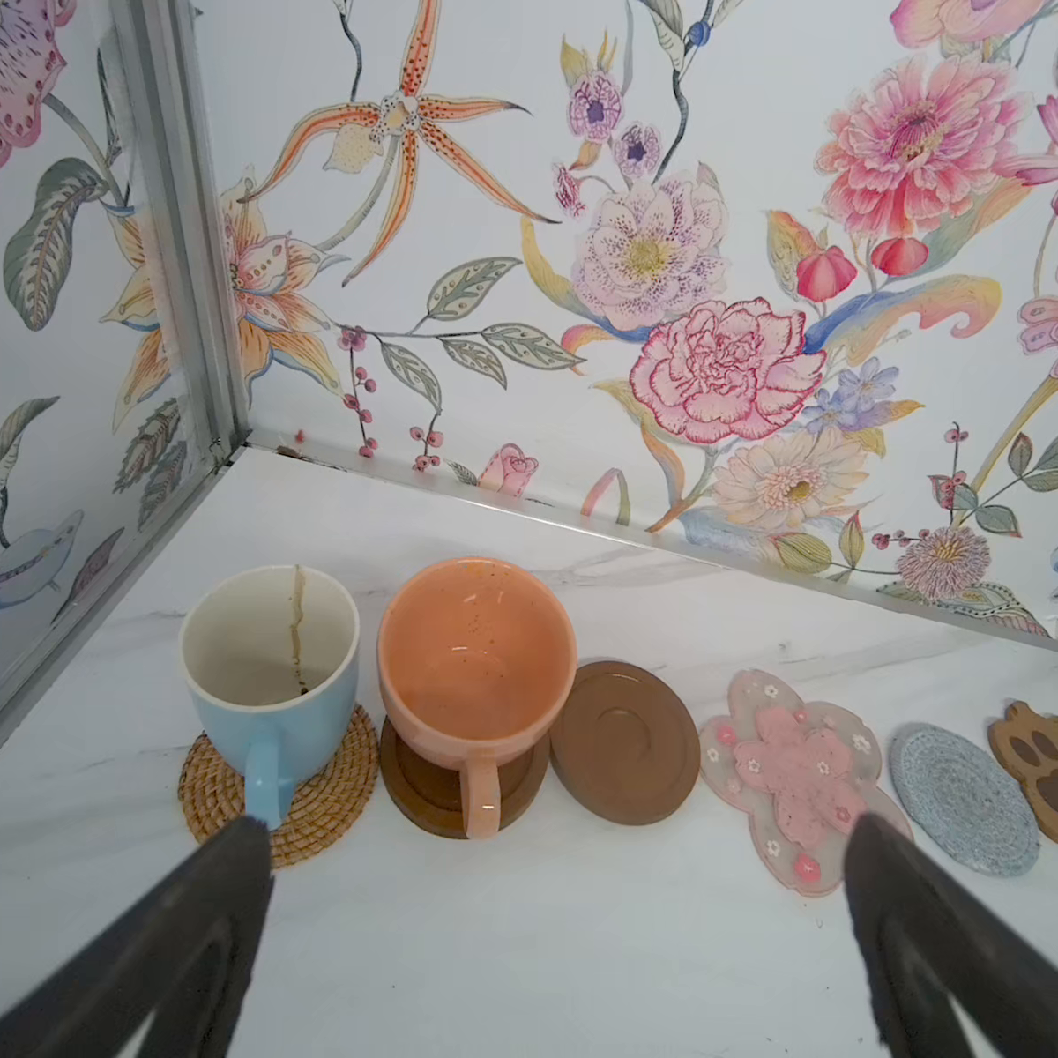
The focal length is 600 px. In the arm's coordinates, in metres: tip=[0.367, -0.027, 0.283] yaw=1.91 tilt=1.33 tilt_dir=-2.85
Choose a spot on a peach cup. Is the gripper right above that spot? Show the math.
Peach cup: at (476, 668)
Going straight down, the gripper lands: below the picture
Gap right in the picture ≈ 0.000 m
Gap up in the picture ≈ 0.212 m
Picture right, in the arm's axes = (cos(yaw), sin(yaw)) = (cos(1.91), sin(1.91)) = (-0.333, 0.943)
Picture up, in the arm's axes = (-sin(yaw), cos(yaw)) = (-0.943, -0.333)
Move = gap right × picture right + gap up × picture up = 0.000 × (-0.333, 0.943) + 0.212 × (-0.943, -0.333) = (-0.200, -0.071) m
Target = tip + move = (0.367, -0.027) + (-0.200, -0.071) = (0.167, -0.098) m
Length of the move = √((-0.200)² + (-0.071)²) = 0.212 m
Lined up (within 0.02 m)? 0.212 ≥ 0.02, so no
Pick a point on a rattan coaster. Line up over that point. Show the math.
Rattan coaster: at (324, 816)
Going straight down, the gripper lands: below the picture
Gap right in the picture ≈ -0.077 m
Gap up in the picture ≈ 0.117 m
Picture right, in the arm's axes = (cos(yaw), sin(yaw)) = (cos(1.91), sin(1.91)) = (-0.333, 0.943)
Picture up, in the arm's axes = (-sin(yaw), cos(yaw)) = (-0.943, -0.333)
Move = gap right × picture right + gap up × picture up = -0.077 × (-0.333, 0.943) + 0.117 × (-0.943, -0.333) = (-0.085, -0.112) m
Target = tip + move = (0.367, -0.027) + (-0.085, -0.112) = (0.282, -0.139) m
Length of the move = √((-0.085)² + (-0.112)²) = 0.141 m
Already lined up (within 0.02 m)? 0.141 ≥ 0.02, so no
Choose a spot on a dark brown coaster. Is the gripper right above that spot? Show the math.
Dark brown coaster: at (426, 805)
Going straight down, the gripper lands: below the picture
Gap right in the picture ≈ -0.021 m
Gap up in the picture ≈ 0.126 m
Picture right, in the arm's axes = (cos(yaw), sin(yaw)) = (cos(1.91), sin(1.91)) = (-0.333, 0.943)
Picture up, in the arm's axes = (-sin(yaw), cos(yaw)) = (-0.943, -0.333)
Move = gap right × picture right + gap up × picture up = -0.021 × (-0.333, 0.943) + 0.126 × (-0.943, -0.333) = (-0.112, -0.062) m
Target = tip + move = (0.367, -0.027) + (-0.112, -0.062) = (0.255, -0.089) m
Length of the move = √((-0.112)² + (-0.062)²) = 0.128 m
Lined up (within 0.02 m)? 0.128 ≥ 0.02, so no
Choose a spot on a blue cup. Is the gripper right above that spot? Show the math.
Blue cup: at (269, 659)
Going straight down, the gripper lands: below the picture
Gap right in the picture ≈ -0.126 m
Gap up in the picture ≈ 0.182 m
Picture right, in the arm's axes = (cos(yaw), sin(yaw)) = (cos(1.91), sin(1.91)) = (-0.333, 0.943)
Picture up, in the arm's axes = (-sin(yaw), cos(yaw)) = (-0.943, -0.333)
Move = gap right × picture right + gap up × picture up = -0.126 × (-0.333, 0.943) + 0.182 × (-0.943, -0.333) = (-0.130, -0.179) m
Target = tip + move = (0.367, -0.027) + (-0.130, -0.179) = (0.237, -0.206) m
Length of the move = √((-0.130)² + (-0.179)²) = 0.221 m
Lined up (within 0.02 m)? 0.221 ≥ 0.02, so no
